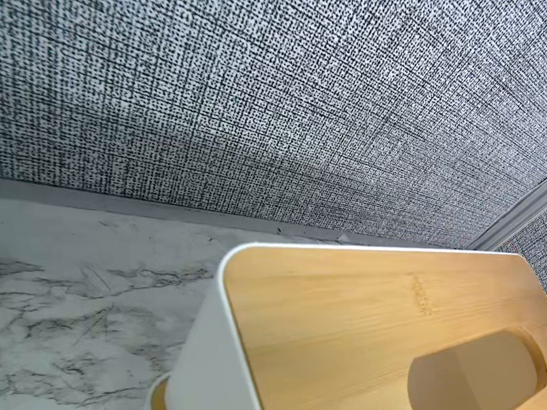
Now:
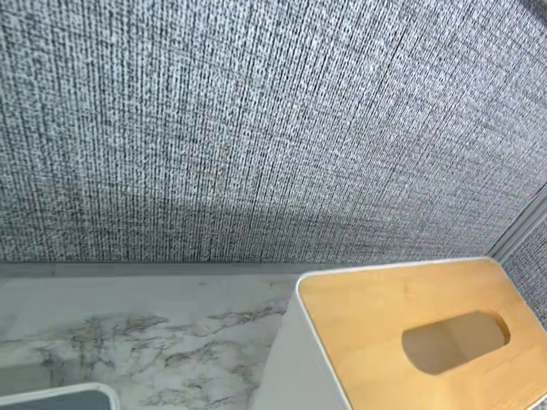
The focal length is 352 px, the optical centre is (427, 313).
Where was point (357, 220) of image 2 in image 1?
[333, 176]
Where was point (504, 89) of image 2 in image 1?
[535, 43]
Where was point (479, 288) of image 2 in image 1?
[509, 297]
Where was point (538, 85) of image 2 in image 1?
out of view
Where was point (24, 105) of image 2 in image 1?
out of view
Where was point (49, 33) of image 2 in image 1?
out of view
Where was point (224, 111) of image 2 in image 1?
out of view
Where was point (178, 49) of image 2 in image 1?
out of view
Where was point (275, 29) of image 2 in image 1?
out of view
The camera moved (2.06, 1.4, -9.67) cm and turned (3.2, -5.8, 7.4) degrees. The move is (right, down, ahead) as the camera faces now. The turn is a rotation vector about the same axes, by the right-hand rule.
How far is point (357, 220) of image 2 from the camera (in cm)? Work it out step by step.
In image 1: (333, 176)
Lens distortion: small, but non-square pixels can throw off triangulation
Depth ≈ 60.8 cm
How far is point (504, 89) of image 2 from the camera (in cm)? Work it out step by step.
In image 1: (535, 43)
Lens distortion: small, but non-square pixels can throw off triangulation
Depth ≈ 53.3 cm
